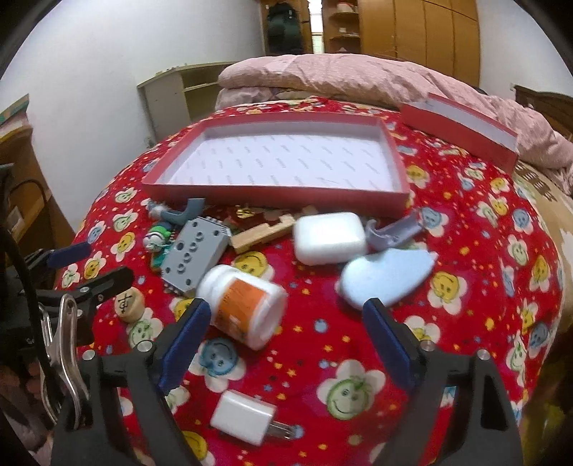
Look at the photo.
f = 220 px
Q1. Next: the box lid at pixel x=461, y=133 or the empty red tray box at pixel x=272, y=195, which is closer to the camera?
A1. The empty red tray box

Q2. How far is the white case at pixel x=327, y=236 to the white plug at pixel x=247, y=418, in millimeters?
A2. 128 millimeters

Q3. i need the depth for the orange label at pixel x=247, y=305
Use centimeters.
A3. 10.9 centimeters

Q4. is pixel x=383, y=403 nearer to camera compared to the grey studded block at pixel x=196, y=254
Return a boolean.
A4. True

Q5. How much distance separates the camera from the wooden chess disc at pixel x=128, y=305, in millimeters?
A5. 142 millimeters

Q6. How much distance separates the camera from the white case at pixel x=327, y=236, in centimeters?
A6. 15.6 centimeters

